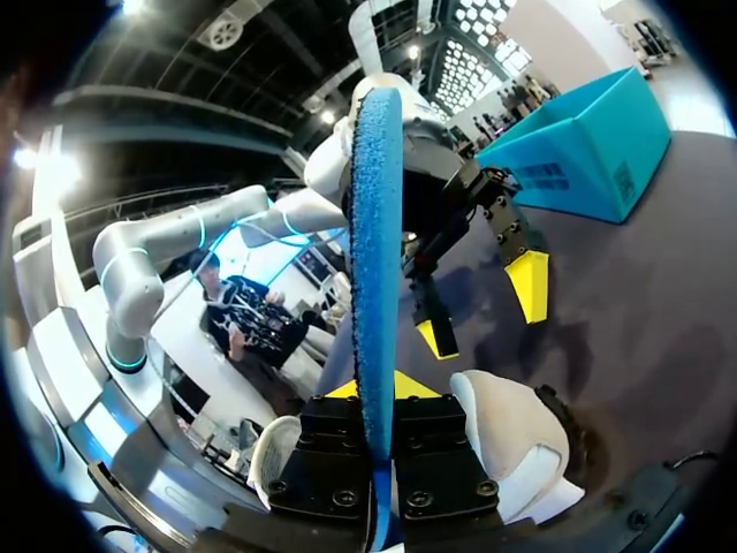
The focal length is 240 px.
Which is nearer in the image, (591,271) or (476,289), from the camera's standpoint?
(591,271)

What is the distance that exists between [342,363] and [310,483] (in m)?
0.530

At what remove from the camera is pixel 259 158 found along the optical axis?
506.2 centimetres

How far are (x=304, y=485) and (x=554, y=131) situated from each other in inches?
14.05

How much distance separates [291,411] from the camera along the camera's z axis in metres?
2.520

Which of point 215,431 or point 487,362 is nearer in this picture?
point 487,362

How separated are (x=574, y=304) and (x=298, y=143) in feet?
23.442

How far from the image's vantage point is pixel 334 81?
13.859 feet

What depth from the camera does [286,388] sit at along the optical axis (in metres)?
2.367

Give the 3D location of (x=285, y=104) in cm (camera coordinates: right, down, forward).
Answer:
(-238.9, -428.8, 427.3)

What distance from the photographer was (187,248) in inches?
15.35

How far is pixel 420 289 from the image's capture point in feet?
0.713

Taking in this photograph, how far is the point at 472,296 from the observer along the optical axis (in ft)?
1.189

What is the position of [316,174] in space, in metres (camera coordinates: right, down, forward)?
(-0.094, -0.150, 0.301)

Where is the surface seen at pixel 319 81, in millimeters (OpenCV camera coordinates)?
(-1537, -4761, 4082)

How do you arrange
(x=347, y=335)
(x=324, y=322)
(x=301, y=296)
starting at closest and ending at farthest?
(x=347, y=335) < (x=324, y=322) < (x=301, y=296)

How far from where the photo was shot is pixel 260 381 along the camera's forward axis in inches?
95.53

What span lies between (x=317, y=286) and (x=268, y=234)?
354.4 centimetres

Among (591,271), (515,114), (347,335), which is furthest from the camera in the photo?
(515,114)

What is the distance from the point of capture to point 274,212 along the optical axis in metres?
0.496

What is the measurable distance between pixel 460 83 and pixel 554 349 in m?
7.408

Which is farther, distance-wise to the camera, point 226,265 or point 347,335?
point 226,265

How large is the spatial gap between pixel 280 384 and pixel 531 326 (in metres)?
2.724
